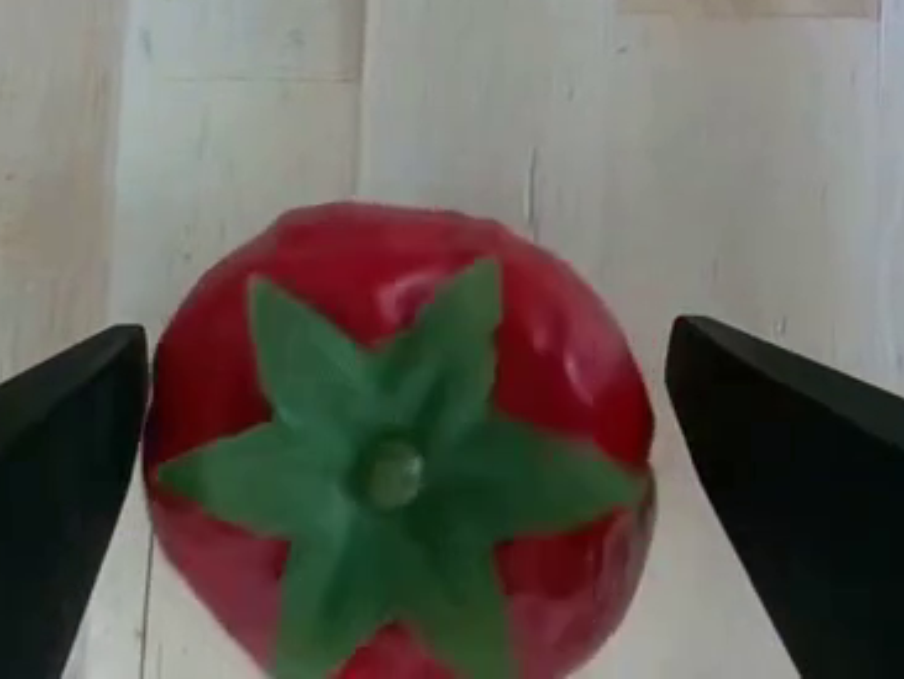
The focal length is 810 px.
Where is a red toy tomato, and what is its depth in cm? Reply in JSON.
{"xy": [393, 445], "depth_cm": 8.5}
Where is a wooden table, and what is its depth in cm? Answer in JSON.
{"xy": [752, 85], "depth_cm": 13.5}
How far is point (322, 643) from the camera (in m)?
0.085
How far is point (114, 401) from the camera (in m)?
0.092
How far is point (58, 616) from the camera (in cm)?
8.1
